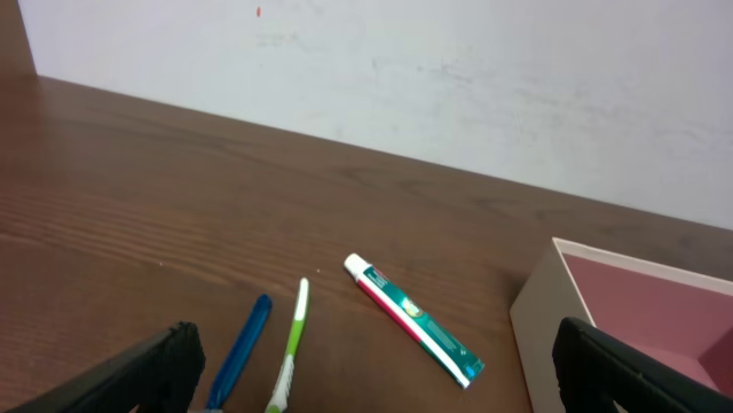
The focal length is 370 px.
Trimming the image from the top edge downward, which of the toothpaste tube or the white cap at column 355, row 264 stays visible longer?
the toothpaste tube
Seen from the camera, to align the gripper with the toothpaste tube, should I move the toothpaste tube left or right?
left
